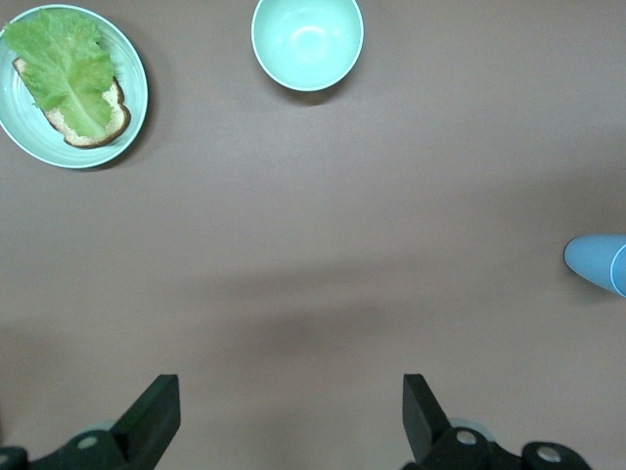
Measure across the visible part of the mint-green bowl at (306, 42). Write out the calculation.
Real size ~ 13.1 cm
Edges: (252, 46), (362, 46)
Apparent size = 362 - 252 = 110 px
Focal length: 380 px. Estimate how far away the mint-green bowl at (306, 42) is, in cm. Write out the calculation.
Depth = focal length * real size / apparent size = 380 * 13.1 / 110 = 45.3 cm
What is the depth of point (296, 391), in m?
0.569
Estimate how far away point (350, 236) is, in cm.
53.4
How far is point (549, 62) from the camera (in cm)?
50.3
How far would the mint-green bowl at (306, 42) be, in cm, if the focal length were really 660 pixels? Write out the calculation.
Depth = focal length * real size / apparent size = 660 * 13.1 / 110 = 78.6 cm
